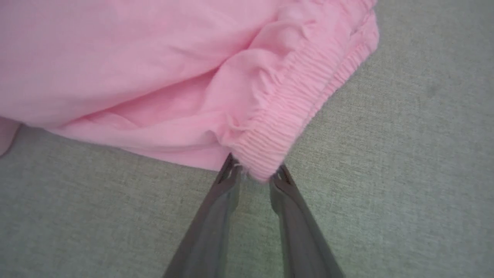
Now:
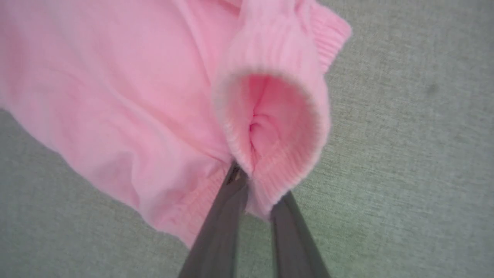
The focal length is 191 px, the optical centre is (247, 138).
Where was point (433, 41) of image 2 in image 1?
[380, 168]
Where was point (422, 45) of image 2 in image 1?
[369, 173]
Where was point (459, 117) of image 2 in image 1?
[408, 245]
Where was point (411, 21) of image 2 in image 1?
[358, 149]
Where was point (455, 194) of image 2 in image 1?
out of view
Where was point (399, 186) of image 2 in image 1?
out of view
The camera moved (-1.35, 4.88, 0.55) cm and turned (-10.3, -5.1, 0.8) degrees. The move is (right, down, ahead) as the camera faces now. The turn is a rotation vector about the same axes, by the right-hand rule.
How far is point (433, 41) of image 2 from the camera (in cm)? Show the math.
Same point in image 1: (380, 168)
Lens distortion: too large to triangulate
Depth: about 9.7 cm
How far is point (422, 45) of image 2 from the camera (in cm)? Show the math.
Same point in image 1: (369, 173)
Lens distortion: too large to triangulate
Depth: about 9.7 cm
